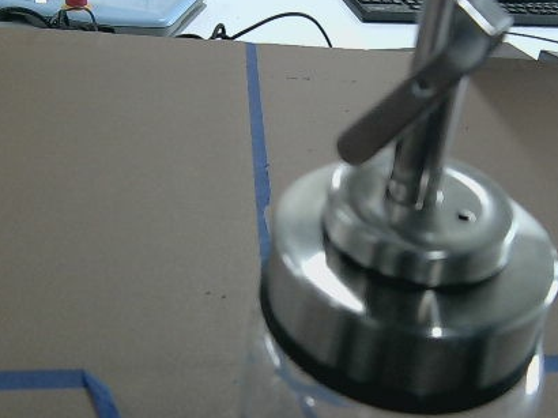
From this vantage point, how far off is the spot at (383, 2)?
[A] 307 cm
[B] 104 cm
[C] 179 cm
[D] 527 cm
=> B
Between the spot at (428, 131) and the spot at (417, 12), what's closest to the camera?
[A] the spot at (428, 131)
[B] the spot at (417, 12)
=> A
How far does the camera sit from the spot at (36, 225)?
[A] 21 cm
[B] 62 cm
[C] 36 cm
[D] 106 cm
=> C
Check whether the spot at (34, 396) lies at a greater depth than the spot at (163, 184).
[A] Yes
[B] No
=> B
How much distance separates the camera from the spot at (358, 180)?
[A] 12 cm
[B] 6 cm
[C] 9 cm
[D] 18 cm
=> A
